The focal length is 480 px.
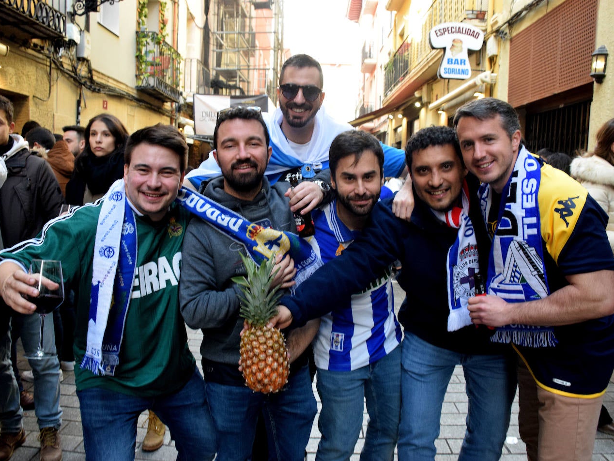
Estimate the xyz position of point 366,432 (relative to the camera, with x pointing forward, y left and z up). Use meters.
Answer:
(2.75, -0.35, -1.17)

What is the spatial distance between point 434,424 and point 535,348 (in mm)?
684

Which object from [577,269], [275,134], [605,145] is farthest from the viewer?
[605,145]

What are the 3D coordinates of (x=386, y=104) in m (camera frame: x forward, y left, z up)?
(22.08, -3.69, 5.82)

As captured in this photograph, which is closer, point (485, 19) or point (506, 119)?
point (506, 119)

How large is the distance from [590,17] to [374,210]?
20.7 feet

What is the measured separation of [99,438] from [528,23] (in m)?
9.75

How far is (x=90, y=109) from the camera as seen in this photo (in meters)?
12.1

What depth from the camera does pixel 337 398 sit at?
101 inches

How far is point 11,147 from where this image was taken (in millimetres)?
3740

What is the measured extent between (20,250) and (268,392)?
124cm

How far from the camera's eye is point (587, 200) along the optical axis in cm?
210

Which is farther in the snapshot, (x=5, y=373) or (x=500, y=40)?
(x=500, y=40)

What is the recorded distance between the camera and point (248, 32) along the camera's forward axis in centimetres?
2148

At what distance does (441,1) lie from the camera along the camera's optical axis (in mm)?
13037

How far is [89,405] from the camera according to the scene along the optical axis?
2.24 meters

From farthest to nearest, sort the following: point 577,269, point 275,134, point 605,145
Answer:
point 605,145 → point 275,134 → point 577,269

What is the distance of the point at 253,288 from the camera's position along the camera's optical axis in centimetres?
209

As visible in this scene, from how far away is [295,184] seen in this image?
9.62 feet

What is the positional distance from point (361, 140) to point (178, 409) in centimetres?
168

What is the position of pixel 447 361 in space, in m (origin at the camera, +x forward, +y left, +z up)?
(2.65, -0.78, -0.73)

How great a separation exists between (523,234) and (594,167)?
217 cm
